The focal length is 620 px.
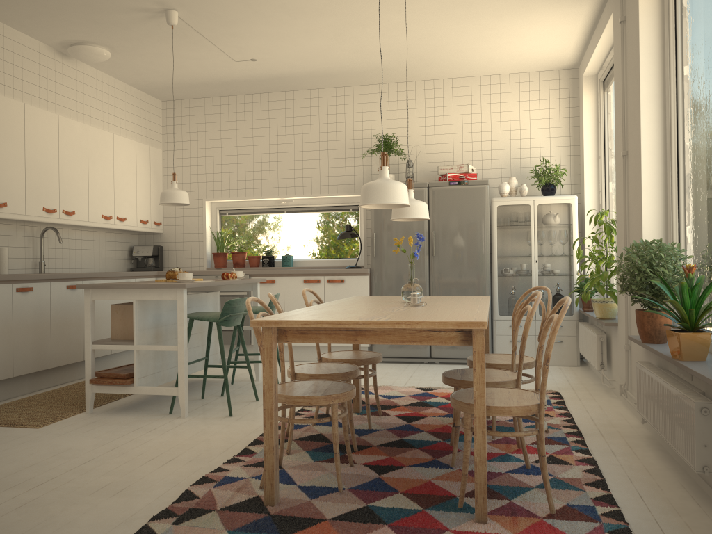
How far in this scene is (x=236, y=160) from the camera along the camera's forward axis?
6.93 m

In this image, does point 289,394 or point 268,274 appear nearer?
point 289,394

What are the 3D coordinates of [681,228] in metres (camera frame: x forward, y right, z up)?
(3.46, 1.82, 0.19)

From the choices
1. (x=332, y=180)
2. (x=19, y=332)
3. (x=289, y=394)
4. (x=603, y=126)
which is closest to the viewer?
(x=289, y=394)

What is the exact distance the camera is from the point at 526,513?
2361 mm

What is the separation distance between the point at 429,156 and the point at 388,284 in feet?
4.81

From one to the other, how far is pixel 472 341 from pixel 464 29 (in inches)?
141

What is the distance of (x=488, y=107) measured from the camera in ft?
20.8

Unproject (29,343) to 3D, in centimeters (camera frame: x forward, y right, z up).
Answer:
(474, -251, -62)

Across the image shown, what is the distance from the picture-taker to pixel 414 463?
2942mm

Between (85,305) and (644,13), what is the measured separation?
3.93m

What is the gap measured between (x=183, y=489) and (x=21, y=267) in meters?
3.63

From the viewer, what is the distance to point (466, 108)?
6.38m

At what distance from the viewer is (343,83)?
6533 millimetres

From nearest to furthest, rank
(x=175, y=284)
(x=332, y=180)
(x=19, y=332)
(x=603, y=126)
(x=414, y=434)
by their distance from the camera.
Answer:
1. (x=414, y=434)
2. (x=175, y=284)
3. (x=19, y=332)
4. (x=603, y=126)
5. (x=332, y=180)

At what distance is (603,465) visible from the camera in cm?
292

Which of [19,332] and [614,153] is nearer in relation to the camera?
[19,332]

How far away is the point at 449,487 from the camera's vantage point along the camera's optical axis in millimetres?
2644

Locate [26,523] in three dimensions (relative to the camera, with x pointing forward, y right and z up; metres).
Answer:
(2.34, -1.25, -0.99)

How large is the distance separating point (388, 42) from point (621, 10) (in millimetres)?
2010

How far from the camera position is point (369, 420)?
11.7 feet

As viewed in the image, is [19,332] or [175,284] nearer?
[175,284]

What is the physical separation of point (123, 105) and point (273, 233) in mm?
2065
